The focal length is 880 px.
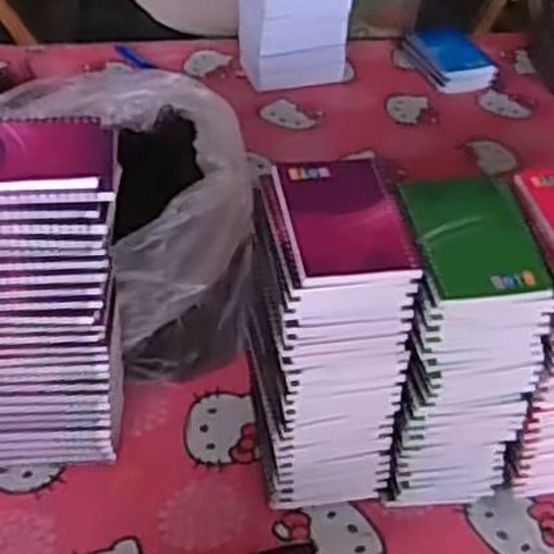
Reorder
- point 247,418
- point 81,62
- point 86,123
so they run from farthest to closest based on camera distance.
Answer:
point 81,62 → point 247,418 → point 86,123

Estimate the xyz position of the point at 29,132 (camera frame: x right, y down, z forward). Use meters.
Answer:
(-0.172, -0.103, 0.633)

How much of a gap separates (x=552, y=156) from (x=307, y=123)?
0.352m

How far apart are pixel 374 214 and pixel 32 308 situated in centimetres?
25.7

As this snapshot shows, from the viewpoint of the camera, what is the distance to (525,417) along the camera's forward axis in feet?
2.270

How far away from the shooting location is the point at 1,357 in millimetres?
694

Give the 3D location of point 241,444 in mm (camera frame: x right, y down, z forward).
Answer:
(-29, 146, 802)

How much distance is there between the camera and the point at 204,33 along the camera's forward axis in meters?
1.417

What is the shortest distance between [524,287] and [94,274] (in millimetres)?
300

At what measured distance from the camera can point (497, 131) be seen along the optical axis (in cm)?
124.7

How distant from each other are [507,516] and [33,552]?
38.2 centimetres

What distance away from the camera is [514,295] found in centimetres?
58.5

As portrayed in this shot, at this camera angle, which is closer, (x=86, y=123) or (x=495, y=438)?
(x=86, y=123)

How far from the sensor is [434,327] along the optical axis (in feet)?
1.962

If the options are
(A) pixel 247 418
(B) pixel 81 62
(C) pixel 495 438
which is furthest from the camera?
(B) pixel 81 62

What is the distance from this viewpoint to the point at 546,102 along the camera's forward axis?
4.227ft

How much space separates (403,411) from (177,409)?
0.238 metres

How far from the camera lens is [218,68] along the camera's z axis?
51.83 inches

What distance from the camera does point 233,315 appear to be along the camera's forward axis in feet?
2.812

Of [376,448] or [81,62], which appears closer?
[376,448]

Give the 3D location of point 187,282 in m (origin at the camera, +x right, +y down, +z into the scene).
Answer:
(-0.080, 0.003, 0.818)

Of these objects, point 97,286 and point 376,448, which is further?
point 376,448

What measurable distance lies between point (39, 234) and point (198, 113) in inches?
15.48
